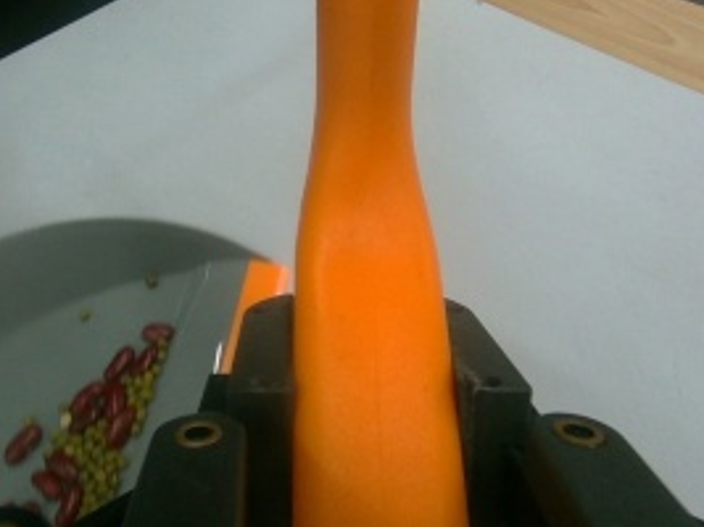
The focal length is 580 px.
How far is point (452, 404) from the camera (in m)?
0.080
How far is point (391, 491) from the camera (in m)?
0.073
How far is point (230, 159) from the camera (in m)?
0.285
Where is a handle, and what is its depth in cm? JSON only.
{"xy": [378, 507], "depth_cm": 7.2}
